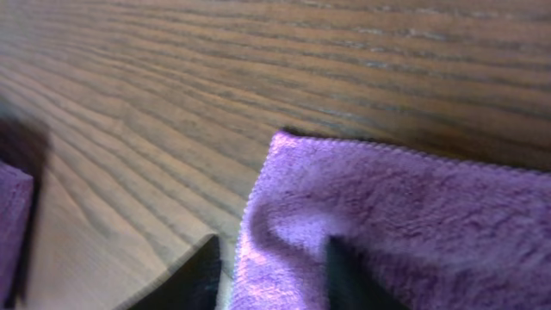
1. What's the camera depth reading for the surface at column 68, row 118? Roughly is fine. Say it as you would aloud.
Nineteen centimetres.
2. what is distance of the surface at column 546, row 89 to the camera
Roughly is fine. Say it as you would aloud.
Seven centimetres.
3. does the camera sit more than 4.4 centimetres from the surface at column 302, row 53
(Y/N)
Y.
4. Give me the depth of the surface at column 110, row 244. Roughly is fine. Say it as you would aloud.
Sixteen centimetres.
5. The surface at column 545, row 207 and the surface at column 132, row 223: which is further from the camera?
The surface at column 132, row 223.
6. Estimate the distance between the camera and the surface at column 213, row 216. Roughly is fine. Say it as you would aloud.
Thirteen centimetres.
